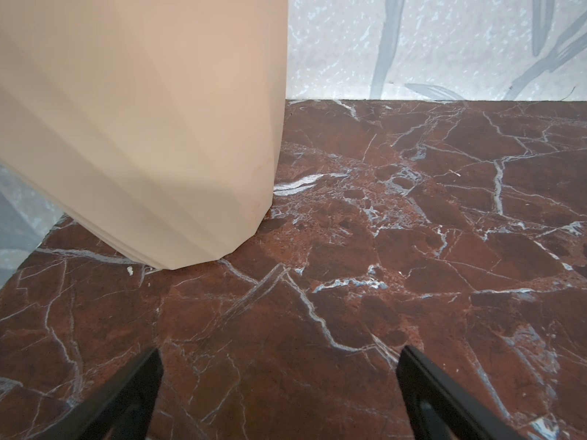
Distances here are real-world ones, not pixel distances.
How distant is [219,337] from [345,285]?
0.096m

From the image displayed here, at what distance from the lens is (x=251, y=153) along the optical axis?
0.143m

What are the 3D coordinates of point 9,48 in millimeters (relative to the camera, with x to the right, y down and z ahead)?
(-79, -45, 63)

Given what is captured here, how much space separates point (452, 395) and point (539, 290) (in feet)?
0.581

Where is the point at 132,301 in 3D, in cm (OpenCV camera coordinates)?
(-12.1, 5.7, 17.7)

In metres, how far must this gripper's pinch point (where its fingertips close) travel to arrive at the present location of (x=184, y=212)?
0.089

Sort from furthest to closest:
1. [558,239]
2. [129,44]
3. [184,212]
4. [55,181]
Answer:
1. [558,239]
2. [184,212]
3. [55,181]
4. [129,44]

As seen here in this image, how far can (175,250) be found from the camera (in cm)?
16.8

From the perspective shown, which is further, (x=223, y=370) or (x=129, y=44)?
(x=223, y=370)

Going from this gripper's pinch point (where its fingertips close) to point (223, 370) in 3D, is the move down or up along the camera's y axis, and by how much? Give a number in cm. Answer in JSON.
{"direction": "down", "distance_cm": 3.8}

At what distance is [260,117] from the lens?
13.2 cm

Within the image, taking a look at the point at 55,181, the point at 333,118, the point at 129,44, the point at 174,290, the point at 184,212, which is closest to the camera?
the point at 129,44

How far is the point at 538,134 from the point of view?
0.314 m

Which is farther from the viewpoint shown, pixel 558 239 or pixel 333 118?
pixel 333 118

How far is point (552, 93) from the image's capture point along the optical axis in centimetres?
40.0

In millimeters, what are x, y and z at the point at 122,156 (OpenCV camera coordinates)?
(-71, -25, 98)

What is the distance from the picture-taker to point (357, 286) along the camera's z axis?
7.43 inches

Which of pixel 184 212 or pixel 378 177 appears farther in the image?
pixel 378 177

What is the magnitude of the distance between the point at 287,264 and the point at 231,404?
9.3cm

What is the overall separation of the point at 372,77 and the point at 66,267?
1.455ft

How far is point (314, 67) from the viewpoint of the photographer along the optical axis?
0.386 m

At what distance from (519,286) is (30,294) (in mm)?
369

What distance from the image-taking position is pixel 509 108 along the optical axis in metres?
0.353

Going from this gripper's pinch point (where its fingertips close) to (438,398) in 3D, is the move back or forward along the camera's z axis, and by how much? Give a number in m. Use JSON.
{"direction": "back", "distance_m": 0.020}

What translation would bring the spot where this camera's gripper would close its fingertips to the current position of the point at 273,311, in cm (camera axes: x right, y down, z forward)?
(-0.9, 1.1, 8.0)

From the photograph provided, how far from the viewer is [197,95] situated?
0.095 metres

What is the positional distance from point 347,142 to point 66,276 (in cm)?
30.5
